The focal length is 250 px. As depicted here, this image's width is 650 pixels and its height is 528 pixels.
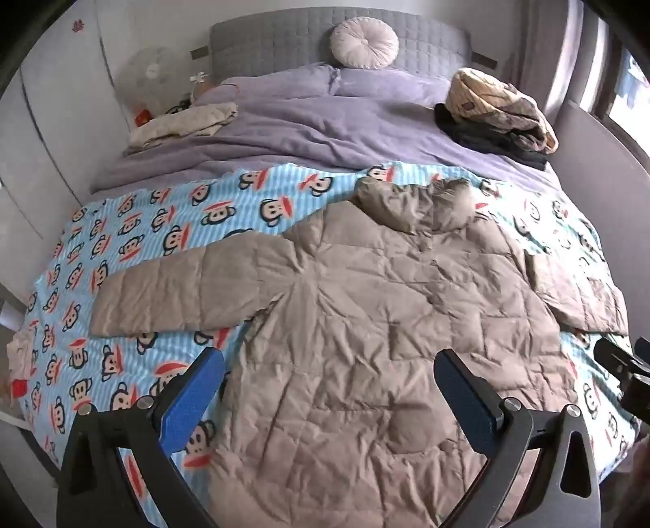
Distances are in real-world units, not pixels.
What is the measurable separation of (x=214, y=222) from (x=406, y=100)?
1.061m

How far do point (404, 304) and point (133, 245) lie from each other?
0.583 metres

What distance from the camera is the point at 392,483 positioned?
0.667ft

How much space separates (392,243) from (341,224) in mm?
91

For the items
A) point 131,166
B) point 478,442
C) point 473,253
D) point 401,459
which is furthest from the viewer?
point 131,166

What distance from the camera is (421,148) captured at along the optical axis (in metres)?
0.605

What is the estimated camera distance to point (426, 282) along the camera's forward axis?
363mm

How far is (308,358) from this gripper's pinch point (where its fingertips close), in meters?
0.193

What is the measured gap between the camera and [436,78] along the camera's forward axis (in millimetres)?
1024

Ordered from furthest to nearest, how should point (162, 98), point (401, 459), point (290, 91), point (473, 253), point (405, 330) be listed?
point (162, 98) > point (290, 91) > point (473, 253) > point (405, 330) > point (401, 459)

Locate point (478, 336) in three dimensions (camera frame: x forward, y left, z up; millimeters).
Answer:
(305, -218, -86)

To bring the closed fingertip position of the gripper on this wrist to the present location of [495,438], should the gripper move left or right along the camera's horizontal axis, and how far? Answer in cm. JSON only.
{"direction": "right", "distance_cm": 5.3}

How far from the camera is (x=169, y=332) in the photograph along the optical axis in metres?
0.348

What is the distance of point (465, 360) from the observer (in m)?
0.288

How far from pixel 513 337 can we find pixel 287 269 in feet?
1.198

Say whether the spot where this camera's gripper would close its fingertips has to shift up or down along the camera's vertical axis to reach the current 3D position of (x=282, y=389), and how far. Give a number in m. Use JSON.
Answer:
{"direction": "down", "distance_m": 0.105}

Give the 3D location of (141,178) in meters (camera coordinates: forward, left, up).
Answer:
(0.614, 0.620, 0.329)

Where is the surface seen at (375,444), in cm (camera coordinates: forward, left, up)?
(23.8, -5.5, -19.4)

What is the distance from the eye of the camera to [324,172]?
55.1 cm

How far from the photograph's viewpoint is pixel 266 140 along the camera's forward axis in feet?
2.001

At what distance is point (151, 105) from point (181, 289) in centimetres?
201.9

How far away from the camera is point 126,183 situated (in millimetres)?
610

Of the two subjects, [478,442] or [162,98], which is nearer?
[478,442]

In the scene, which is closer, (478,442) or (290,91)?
(478,442)

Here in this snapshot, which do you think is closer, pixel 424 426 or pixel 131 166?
pixel 424 426

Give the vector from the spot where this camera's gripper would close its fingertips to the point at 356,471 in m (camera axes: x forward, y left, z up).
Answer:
(0.085, -0.032, -0.182)

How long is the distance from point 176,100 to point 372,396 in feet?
7.111
